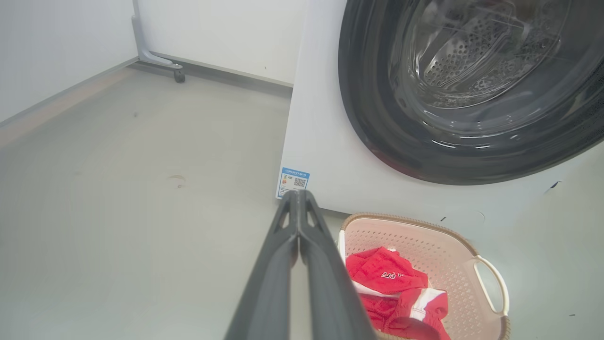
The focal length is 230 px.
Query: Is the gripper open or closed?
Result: It looks closed.
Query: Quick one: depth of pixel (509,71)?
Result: 0.358 meters
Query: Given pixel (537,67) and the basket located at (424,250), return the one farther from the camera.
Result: the basket located at (424,250)
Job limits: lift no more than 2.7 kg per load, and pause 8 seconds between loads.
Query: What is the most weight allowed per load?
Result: 2.7 kg
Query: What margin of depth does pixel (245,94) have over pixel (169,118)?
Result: 0.242 meters
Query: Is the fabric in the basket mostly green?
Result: No, the fabric in the basket is mostly red, with some white.
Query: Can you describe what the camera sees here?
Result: A white front-loading machine with a dark round door stands on a pale floor. In front of it is a light pinkish basket holding red and white fabric, and the gripper reaches in from the bottom of the view. A metal leg with a caster wheel is visible near the wall in the back left.
